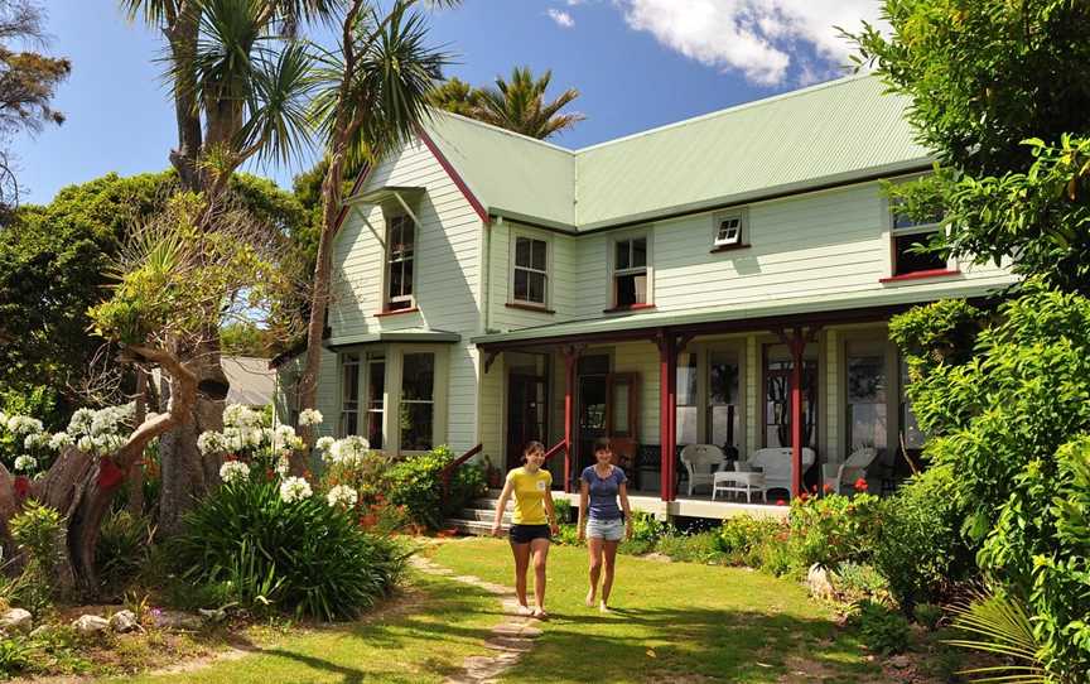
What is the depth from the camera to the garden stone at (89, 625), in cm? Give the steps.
Edge pixels: (72, 624), (110, 624)
True size across the line of sight: about 30.3 cm
Size in the image = 110 - 72 = 38 px
Focal length: about 910 px
Depth = focal length * true size / size in the image = 910 * 30.3 / 38 = 725.6 cm
